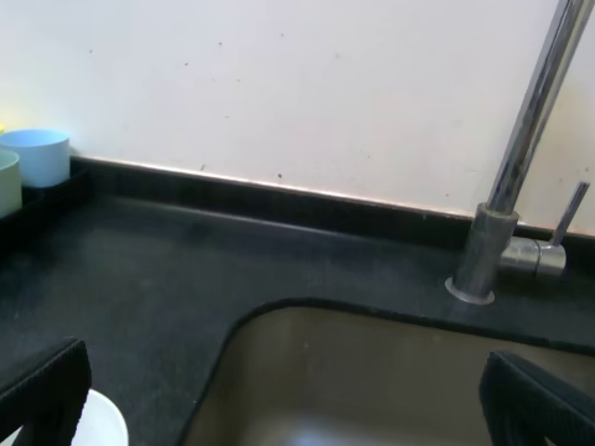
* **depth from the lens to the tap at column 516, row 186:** 368 mm
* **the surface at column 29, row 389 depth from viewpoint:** 74 mm
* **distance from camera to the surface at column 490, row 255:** 388 mm
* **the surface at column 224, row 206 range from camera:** 518 mm
